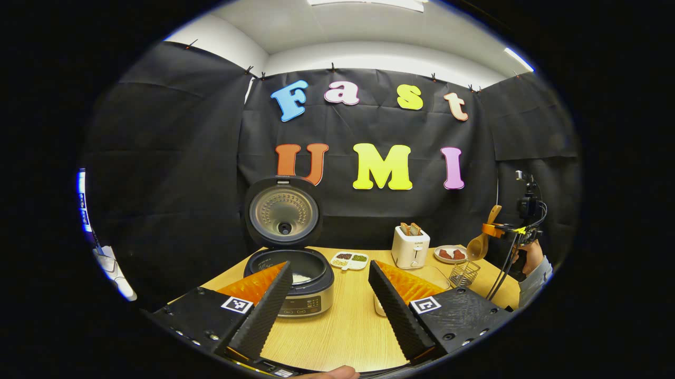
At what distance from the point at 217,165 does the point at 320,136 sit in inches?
25.15

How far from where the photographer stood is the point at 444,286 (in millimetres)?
407

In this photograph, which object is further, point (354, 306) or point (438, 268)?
point (438, 268)

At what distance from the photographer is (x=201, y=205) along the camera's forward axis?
66.7 cm

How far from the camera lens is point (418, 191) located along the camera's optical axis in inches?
35.03

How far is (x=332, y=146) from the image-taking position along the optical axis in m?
0.935

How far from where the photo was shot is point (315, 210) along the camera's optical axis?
461 millimetres

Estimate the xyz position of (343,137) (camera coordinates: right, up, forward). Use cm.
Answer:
(3.1, 35.2, 93.5)

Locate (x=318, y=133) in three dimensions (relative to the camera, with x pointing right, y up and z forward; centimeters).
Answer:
(-11.6, 38.7, 94.0)

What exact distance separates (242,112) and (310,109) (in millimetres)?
477

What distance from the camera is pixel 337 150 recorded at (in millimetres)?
934

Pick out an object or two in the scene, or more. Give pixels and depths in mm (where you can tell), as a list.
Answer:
- worktop (348, 321)
- open rice cooker (315, 289): 291 mm

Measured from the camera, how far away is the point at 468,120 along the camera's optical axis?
0.825 m

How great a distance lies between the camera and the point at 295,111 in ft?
3.094

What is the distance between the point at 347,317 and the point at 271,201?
41.6 cm

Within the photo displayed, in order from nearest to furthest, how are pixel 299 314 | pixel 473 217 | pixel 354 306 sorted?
pixel 299 314 → pixel 354 306 → pixel 473 217

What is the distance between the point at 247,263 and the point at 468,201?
1.202 metres

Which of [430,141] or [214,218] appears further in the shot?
[430,141]
